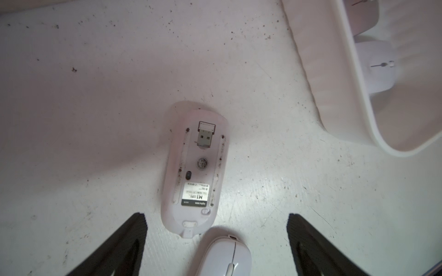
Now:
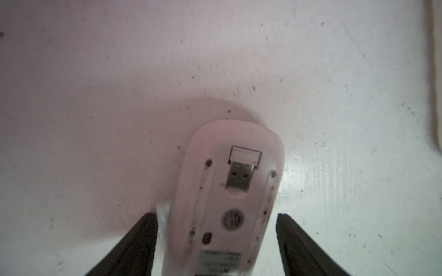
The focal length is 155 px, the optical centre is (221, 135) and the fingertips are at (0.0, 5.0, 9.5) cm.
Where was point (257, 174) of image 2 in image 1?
[214, 137]
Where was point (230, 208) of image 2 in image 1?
[200, 156]
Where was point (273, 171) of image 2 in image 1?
[223, 134]
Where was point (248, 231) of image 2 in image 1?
[211, 170]
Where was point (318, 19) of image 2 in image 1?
[243, 60]
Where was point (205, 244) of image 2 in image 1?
[187, 178]
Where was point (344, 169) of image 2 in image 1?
[272, 142]
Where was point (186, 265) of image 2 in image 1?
[176, 191]
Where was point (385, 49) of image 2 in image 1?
[281, 74]
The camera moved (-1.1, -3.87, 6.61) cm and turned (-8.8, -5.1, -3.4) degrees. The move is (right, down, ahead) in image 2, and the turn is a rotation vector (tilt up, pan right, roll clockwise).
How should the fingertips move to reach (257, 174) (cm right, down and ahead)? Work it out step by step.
Match in image 1: (214, 137)
Lens distortion: small
Corrected for the turn = (214, 137) rotated by (8.8, 5.1, 3.4) degrees = (228, 113)
Shift in y = 113 - 174 = -61 px
Pixels from centre = 113 - 135 = -22 px
Depth = (focal length · move down - pixels from centre · move ahead) / shift = (155 · (-3.87) - (-22) · 6.61) / (-61) = (-599.85 - (-145.42)) / (-61) = -454.43 / (-61) = 7.4 cm
Right of the camera = (x - centre x) · depth / focal length = (257 - 221) · 7.4 / 155 = 1.7 cm
Down from the camera = (y - centre y) · depth / focal length = (174 - 135) · 7.4 / 155 = 1.9 cm
Offset = (right, down, depth) - fingertips = (1.7, 1.9, 7.4) - (0.0, 5.0, 9.5) = (1.7, -3.1, -2.1) cm
Would closing now pinch that exact spot? no
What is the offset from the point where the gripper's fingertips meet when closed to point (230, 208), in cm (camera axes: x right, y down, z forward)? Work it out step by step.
Match in image 1: (200, 156)
Lens distortion: small
Corrected for the turn = (200, 156) rotated by (8.8, 5.1, 3.4) degrees = (214, 131)
Shift in y = 131 - 208 = -77 px
Pixels from centre = 131 - 135 = -4 px
Depth = (focal length · move down - pixels from centre · move ahead) / shift = (155 · (-3.87) - (-4) · 6.61) / (-77) = (-599.85 - (-26.44)) / (-77) = -573.41 / (-77) = 7.4 cm
Right of the camera ≈ 0.4 cm
Down from the camera ≈ 3.3 cm
Offset = (right, down, depth) - fingertips = (0.4, 3.3, 7.4) - (0.0, 5.0, 9.5) = (0.4, -1.7, -2.1) cm
Would closing now pinch that exact spot? no
